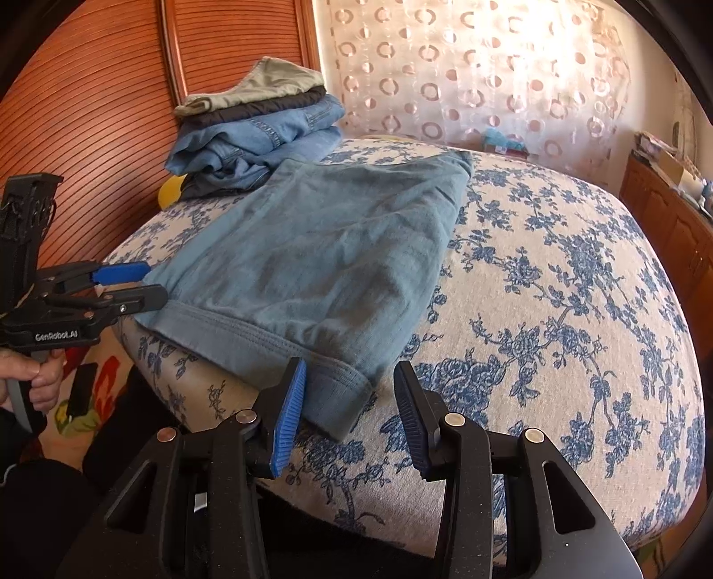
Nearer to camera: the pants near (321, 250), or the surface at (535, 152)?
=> the pants near (321, 250)
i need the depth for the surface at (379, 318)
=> about 13.7 centimeters
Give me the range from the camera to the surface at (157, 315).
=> about 16.7 centimeters
